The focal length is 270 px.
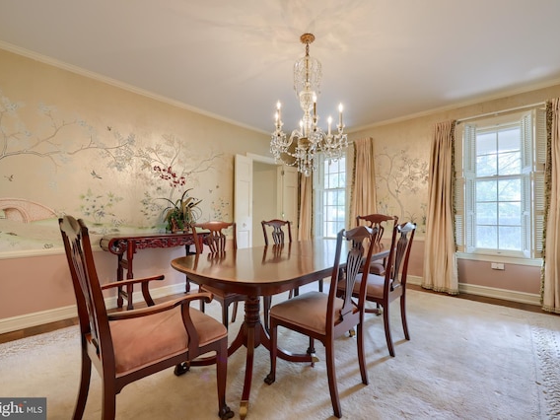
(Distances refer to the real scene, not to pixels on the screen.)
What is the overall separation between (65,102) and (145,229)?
1.57 metres

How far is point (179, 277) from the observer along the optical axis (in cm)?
377

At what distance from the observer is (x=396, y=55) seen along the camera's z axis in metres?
2.52

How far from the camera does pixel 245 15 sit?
2.08 metres

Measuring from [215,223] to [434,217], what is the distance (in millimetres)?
3035

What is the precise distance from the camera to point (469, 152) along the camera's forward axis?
353 centimetres

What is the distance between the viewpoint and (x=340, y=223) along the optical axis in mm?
4975

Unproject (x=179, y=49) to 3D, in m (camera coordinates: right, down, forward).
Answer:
(-0.93, -1.50, 2.54)

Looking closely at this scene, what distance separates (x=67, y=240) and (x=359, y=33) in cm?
252

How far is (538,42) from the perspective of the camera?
224 cm

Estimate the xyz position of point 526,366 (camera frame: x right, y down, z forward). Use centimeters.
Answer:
(177, 112, 181)

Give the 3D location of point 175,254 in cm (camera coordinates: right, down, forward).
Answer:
(-142, 62, 375)

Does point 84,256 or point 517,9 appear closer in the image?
point 84,256

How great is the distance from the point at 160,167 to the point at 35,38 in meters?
1.57

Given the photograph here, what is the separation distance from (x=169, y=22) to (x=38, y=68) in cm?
158

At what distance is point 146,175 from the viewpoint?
3448 millimetres

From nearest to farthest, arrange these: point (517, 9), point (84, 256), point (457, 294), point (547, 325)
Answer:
point (84, 256), point (517, 9), point (547, 325), point (457, 294)

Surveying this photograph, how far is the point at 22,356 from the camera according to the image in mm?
2113

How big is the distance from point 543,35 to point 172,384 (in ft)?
13.0

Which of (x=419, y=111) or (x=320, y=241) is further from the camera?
(x=419, y=111)

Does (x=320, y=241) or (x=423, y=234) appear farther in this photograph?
(x=423, y=234)

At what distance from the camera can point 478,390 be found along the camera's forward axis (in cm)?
158

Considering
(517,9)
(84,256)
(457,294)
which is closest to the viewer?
(84,256)
